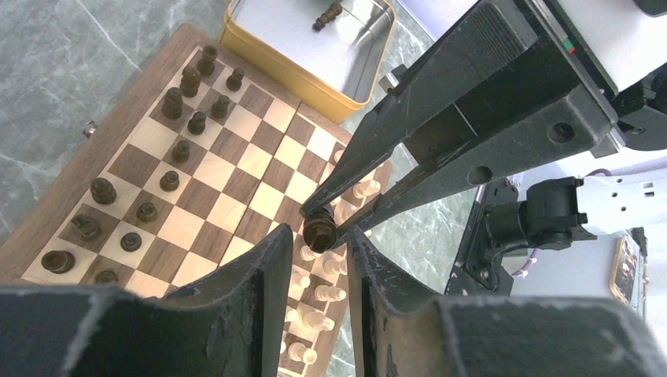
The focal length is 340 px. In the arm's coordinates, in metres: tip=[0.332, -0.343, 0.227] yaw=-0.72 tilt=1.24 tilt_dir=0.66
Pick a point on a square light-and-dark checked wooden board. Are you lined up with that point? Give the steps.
Square light-and-dark checked wooden board: pixel (228, 177)
Going straight down, the gripper lands at: (223, 262)
Gap right in the image: about -0.005 m
Gap up in the image: about 0.081 m
Image right, in the arm's axes = (cos(yaw), sin(yaw)) = (cos(-0.72), sin(-0.72)) = (0.752, -0.659)
Image up, in the arm's axes = (-sin(yaw), cos(yaw)) = (0.659, 0.752)
Move = gap right * image right + gap up * image up = -0.005 * (0.752, -0.659) + 0.081 * (0.659, 0.752) = (0.050, 0.064) m
Target = tip + move = (0.332, -0.343) + (0.050, 0.064) = (0.382, -0.279) m
Length of the move = sqrt(0.050^2 + 0.064^2) = 0.081 m
Lined up (within 0.02 m)? 0.081 >= 0.02, so no
